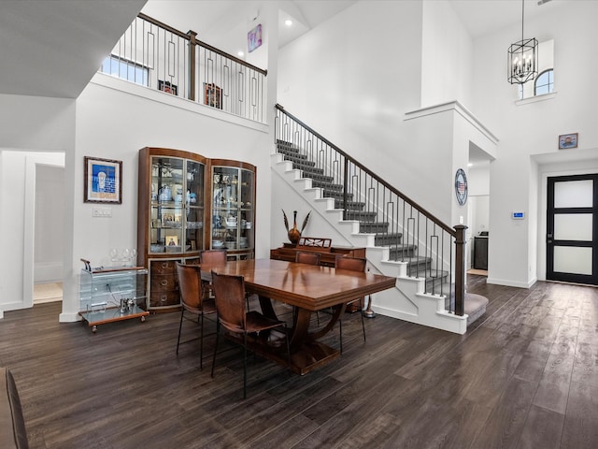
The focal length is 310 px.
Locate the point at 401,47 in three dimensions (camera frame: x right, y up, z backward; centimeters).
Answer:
(195, 337, -597)

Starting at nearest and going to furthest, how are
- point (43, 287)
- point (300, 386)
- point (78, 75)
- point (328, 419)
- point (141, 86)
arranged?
point (328, 419), point (300, 386), point (78, 75), point (141, 86), point (43, 287)

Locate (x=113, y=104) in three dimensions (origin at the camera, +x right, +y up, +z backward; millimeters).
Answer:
(-2442, 1581, -4129)

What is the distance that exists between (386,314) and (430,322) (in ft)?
1.98

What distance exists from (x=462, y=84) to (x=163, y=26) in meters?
6.14

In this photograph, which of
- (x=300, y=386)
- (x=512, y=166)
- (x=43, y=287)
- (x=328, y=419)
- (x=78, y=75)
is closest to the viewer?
(x=328, y=419)

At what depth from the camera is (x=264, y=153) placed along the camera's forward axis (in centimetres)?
604

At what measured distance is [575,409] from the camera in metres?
2.25

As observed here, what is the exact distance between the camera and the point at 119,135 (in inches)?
165

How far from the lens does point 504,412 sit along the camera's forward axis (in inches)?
86.3

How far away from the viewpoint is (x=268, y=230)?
19.9 ft

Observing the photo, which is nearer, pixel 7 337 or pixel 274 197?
pixel 7 337

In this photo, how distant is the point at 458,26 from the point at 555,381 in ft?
23.3

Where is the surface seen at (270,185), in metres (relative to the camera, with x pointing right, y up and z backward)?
(-0.56, 0.76, -6.16)

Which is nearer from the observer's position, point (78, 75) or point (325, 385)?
point (325, 385)

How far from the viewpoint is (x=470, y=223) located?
9.52 metres

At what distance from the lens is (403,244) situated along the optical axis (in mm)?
5578

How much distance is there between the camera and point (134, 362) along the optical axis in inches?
111

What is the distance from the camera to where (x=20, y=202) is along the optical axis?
4289 millimetres

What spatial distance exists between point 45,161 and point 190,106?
2164mm

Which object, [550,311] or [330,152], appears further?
[330,152]

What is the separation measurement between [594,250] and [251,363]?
7.77 metres

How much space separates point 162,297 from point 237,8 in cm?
643
